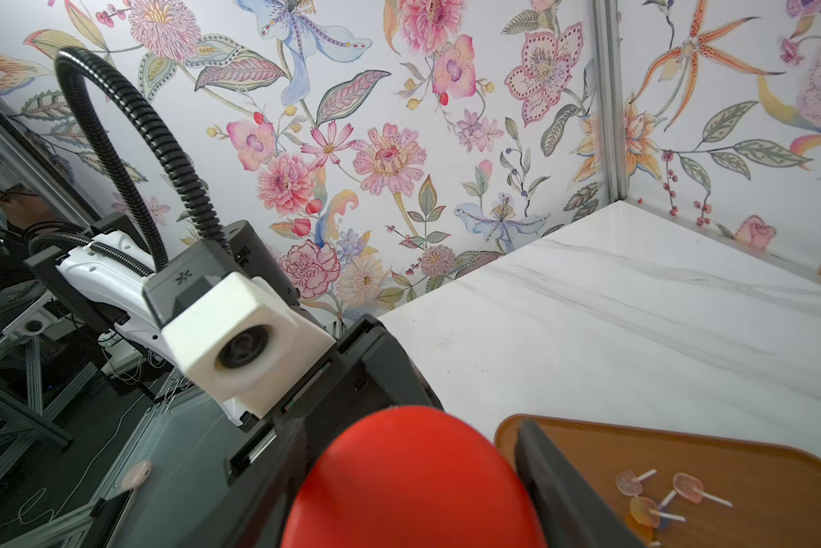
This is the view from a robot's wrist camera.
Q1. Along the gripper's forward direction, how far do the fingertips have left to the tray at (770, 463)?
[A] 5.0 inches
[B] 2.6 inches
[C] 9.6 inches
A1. [A] 5.0 inches

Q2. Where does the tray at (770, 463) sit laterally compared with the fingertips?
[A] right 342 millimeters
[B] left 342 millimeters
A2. [A] right 342 millimeters

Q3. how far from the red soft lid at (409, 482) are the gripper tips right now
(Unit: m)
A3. 0.025 meters.

